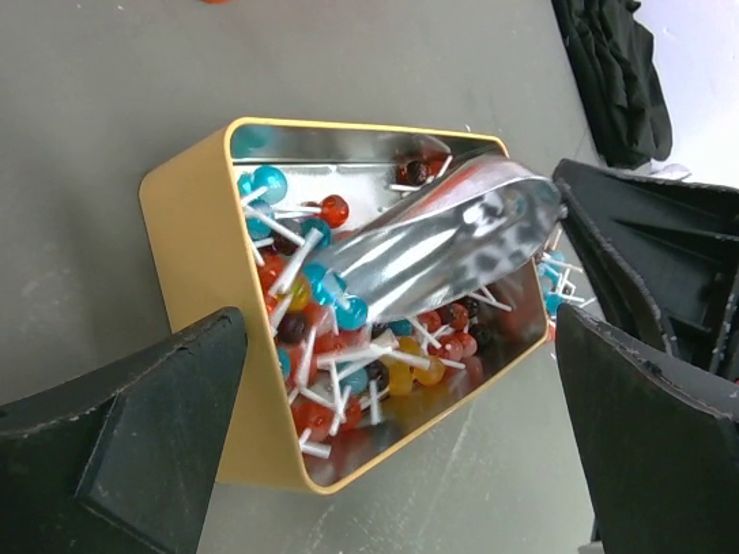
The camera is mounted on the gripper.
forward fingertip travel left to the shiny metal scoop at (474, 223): 7 cm
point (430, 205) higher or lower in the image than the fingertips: higher
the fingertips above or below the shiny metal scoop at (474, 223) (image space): below
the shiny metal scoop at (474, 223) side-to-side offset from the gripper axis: 3 cm to the right
